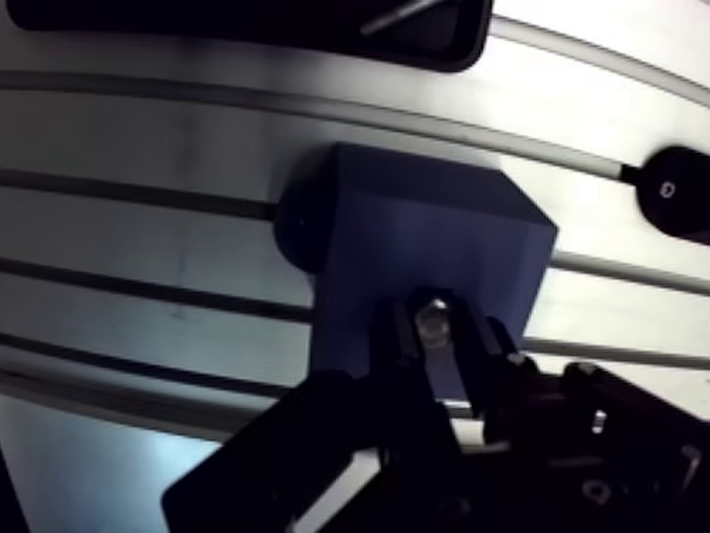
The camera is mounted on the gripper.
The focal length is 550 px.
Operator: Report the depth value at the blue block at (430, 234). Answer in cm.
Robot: It's 17.1 centimetres away.
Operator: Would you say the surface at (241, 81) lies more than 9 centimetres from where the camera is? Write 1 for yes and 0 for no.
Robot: 1
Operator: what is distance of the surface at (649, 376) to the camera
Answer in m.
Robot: Looks like 0.291 metres.
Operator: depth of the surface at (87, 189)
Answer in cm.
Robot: 23.8 centimetres or so.
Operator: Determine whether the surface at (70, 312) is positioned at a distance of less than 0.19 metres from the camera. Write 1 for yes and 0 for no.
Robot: 0
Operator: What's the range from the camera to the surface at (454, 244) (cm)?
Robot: Roughly 17.3 centimetres from the viewpoint.
